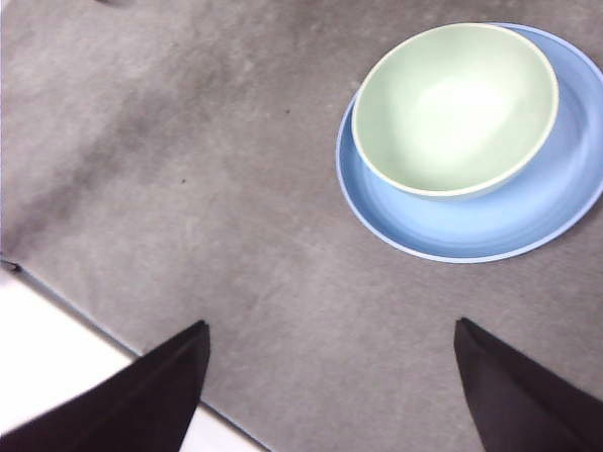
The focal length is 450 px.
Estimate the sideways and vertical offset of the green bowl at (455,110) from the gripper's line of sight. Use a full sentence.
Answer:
Aligning the claw with the green bowl in the tool frame takes 102 millimetres to the right and 24 millimetres up.
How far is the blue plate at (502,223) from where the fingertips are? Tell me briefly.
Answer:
Distance from the fingertips to the blue plate: 242 millimetres.
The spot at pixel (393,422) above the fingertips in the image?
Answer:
No.
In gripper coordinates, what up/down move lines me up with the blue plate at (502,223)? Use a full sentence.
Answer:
In the gripper frame, the vertical correction needed to align with the blue plate at (502,223) is 47 millimetres down.
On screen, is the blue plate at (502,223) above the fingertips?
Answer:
Yes.
